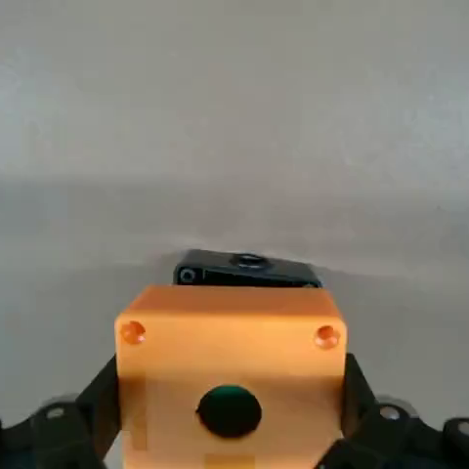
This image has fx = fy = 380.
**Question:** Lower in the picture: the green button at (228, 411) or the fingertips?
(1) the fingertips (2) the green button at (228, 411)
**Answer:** 2

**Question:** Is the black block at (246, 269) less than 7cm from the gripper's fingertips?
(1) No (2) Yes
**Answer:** 2

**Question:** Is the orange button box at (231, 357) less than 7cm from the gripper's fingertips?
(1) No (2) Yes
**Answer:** 2

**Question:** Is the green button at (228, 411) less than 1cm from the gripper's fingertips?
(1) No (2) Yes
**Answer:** 1

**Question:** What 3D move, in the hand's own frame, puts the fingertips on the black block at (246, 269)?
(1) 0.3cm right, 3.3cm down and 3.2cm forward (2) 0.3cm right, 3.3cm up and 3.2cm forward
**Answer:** 2

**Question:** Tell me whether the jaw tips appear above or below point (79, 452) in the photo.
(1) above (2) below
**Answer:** 1

